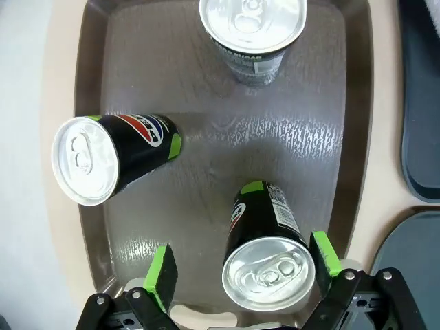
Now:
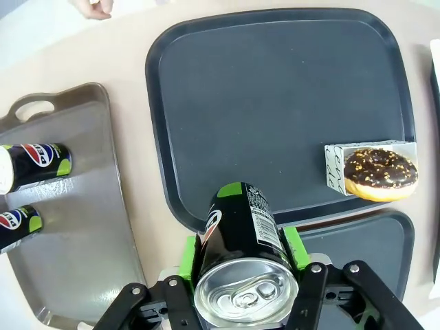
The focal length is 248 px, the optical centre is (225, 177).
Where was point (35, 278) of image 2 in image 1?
[118, 235]
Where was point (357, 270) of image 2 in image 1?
on the gripper
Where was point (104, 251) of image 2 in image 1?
hidden
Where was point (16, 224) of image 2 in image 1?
[158, 140]
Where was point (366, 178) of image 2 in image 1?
out of view
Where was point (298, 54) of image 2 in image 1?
out of view
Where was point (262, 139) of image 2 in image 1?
out of view
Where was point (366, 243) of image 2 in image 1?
out of view
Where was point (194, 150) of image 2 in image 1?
[428, 109]
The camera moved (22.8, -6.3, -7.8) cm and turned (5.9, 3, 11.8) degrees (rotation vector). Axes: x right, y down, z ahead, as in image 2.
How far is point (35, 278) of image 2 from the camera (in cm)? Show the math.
Match in image 1: (118, 235)
Lens distortion: too large to triangulate
Estimated depth ≈ 33.7 cm
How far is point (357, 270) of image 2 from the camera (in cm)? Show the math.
Match in image 1: it moves with the camera, so can't triangulate
Estimated depth ≈ 9.1 cm
